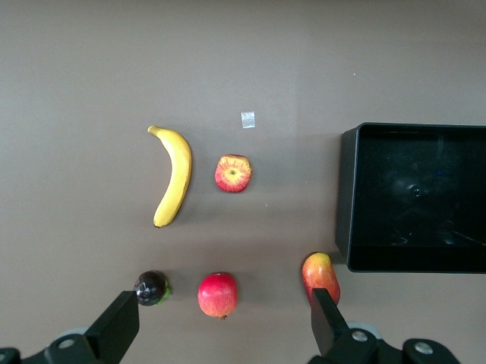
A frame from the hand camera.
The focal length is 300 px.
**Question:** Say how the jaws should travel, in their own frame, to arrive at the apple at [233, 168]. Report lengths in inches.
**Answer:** 0.4 to the left, then 2.4 up, then 14.0 forward

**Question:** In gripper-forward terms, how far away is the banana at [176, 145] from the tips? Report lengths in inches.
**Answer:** 15.0

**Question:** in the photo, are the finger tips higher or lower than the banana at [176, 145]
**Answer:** Lower.

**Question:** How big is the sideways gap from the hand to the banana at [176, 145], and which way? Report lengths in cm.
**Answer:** 11.5 to the left

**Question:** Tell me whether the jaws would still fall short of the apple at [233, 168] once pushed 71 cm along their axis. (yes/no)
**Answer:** No.

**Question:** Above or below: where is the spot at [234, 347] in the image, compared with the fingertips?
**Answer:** Below.

